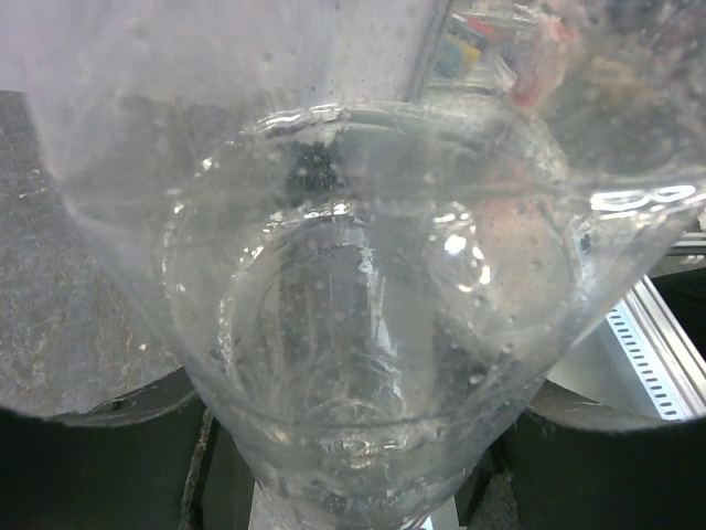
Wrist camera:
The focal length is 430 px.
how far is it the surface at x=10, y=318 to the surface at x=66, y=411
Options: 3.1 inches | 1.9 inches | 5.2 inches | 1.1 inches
5.2 inches
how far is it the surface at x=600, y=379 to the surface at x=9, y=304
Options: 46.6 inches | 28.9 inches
28.9 inches
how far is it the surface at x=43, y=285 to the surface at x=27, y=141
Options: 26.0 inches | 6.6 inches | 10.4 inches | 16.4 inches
10.4 inches
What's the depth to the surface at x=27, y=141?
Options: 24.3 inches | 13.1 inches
24.3 inches
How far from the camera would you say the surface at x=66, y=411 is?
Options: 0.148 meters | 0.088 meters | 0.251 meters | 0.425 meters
0.425 meters
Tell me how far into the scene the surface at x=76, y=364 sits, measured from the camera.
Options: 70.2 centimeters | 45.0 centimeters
45.0 centimeters
